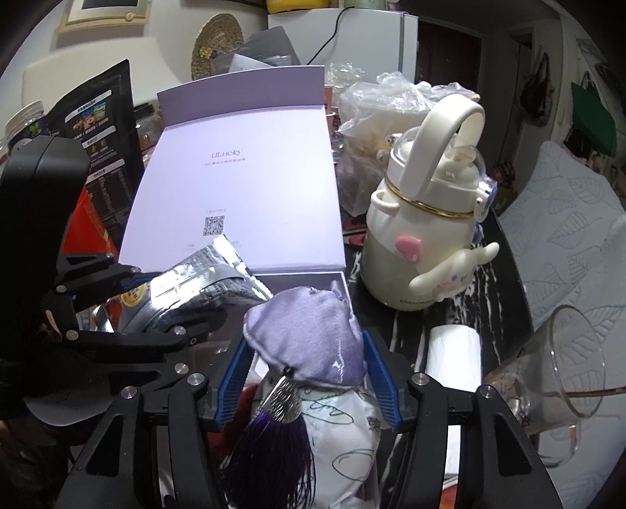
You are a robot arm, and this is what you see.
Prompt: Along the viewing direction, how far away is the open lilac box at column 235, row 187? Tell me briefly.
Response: Maybe 215 mm.

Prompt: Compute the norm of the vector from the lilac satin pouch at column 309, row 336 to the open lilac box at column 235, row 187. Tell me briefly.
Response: Somewhere around 173 mm.

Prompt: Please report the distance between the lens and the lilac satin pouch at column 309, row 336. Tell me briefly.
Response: The depth is 97 mm.

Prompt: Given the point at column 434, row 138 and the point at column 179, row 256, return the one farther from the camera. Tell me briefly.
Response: The point at column 179, row 256 is deeper.

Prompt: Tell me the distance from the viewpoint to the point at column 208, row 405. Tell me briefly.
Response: About 66 mm.

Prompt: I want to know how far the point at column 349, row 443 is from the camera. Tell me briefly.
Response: The camera is 80 mm from the point at column 349, row 443.

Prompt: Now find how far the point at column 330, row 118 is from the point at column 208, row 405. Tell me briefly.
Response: I'd say 315 mm.

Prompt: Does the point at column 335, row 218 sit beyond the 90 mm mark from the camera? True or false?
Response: true

